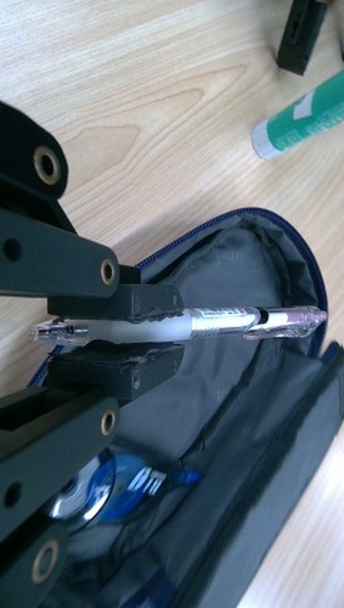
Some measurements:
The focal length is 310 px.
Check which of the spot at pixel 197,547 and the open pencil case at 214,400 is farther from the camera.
open pencil case at 214,400
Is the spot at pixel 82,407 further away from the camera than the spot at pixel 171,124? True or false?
False.
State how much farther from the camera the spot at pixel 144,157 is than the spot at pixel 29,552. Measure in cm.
13.1
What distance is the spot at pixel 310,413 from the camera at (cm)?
18.5
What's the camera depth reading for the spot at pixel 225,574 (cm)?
16.5
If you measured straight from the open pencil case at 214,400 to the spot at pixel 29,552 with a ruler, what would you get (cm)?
15.7
